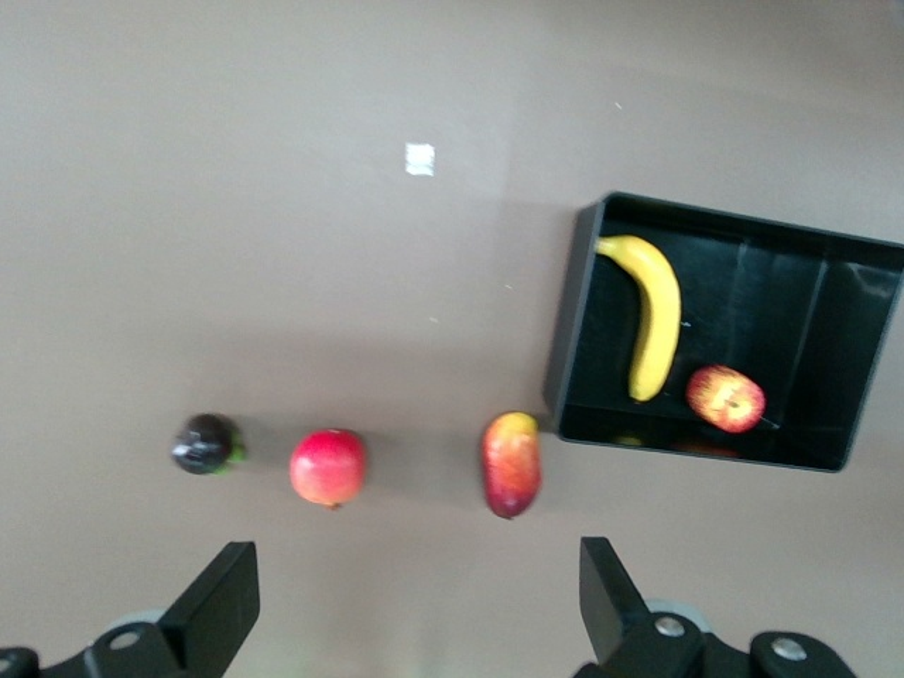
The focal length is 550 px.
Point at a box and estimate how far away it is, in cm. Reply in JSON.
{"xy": [786, 304], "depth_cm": 63.1}
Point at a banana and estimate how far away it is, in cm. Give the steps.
Location: (632, 253)
Endpoints: (630, 235), (663, 382)
Span in the image = √((663 - 630)² + (382 - 235)²) = 151 px
Physical span ≈ 16.4 cm
Distance = focal length · physical span / span in the image = 550 · 16.4 / 151 = 59.7 cm
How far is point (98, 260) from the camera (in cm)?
55.6
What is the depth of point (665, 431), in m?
0.60
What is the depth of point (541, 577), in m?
0.68
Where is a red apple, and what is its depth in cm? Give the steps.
Location: (723, 394)
Endpoints: (712, 422), (740, 373)
Span in the image = √((740 - 712)² + (422 - 373)²) = 56 px
Physical span ≈ 6.1 cm
Distance = focal length · physical span / span in the image = 550 · 6.1 / 56 = 59.9 cm
